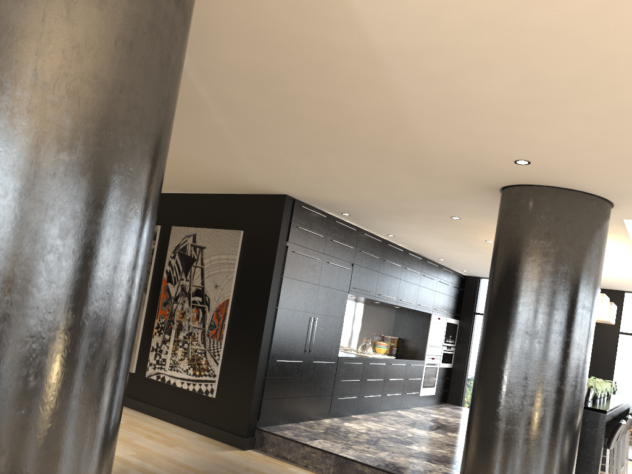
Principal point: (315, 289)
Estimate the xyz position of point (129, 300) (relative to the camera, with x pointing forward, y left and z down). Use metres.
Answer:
(1.19, 0.41, 0.03)

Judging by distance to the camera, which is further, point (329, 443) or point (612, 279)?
point (612, 279)

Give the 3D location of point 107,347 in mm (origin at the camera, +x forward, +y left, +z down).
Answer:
(1134, 435, 122)

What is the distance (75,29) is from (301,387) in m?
5.64

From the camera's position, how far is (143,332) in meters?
6.81

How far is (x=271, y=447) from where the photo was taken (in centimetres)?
568

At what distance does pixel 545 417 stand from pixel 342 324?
336cm

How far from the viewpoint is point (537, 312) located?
3.99 metres

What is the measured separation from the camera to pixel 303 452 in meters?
5.45

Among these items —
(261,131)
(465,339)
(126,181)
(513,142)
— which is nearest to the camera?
(126,181)

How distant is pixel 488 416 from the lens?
404cm

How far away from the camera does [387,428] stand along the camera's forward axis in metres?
7.03

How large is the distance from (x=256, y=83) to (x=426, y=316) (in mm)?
7015

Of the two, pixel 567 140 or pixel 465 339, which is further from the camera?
pixel 465 339

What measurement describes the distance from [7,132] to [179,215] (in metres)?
5.89

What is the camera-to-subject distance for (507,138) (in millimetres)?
3241

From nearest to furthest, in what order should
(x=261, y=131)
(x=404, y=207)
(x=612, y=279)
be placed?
(x=261, y=131) → (x=404, y=207) → (x=612, y=279)

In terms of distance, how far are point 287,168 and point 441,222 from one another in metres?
2.06

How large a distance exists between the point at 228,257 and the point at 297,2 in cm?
413

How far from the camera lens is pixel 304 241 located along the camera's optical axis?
614 centimetres

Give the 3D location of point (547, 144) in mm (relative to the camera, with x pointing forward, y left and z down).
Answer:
(3226, -1372, -859)

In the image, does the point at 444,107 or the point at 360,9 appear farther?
the point at 444,107

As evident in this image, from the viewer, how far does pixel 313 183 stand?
5.15 m
